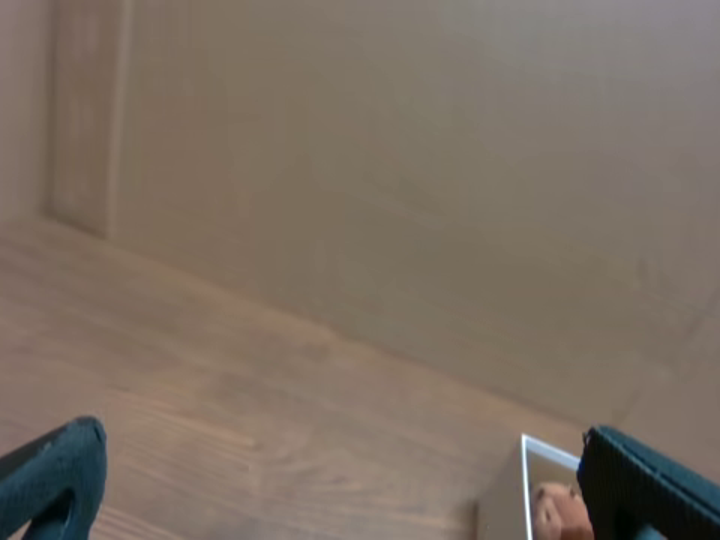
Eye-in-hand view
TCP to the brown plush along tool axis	0.204 m.
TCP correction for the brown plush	Right 0.179 m, then down 0.287 m.
